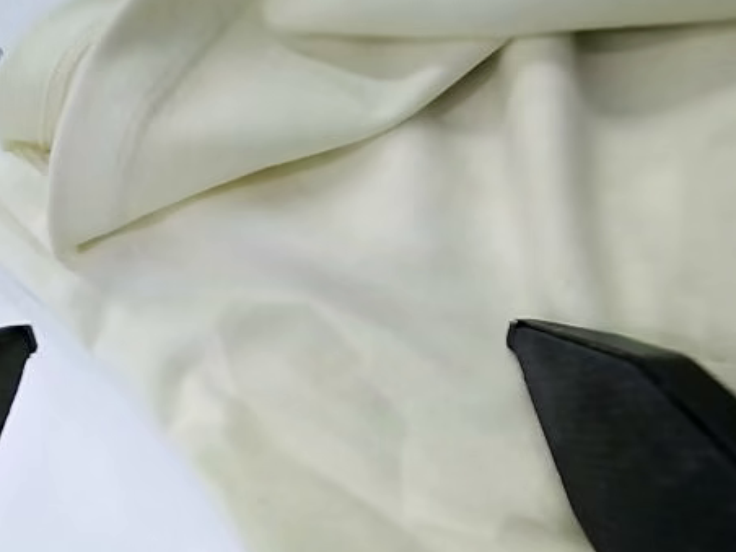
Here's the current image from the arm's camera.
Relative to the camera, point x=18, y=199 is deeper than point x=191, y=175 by 60 mm.
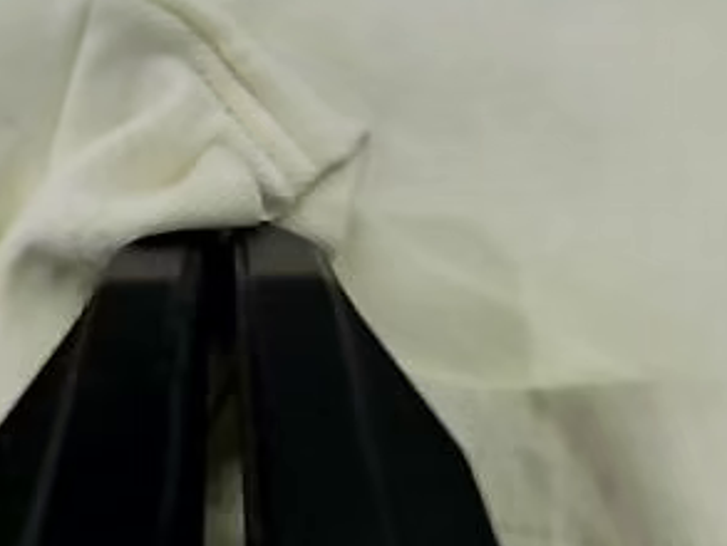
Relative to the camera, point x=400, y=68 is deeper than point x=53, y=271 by 32 mm.
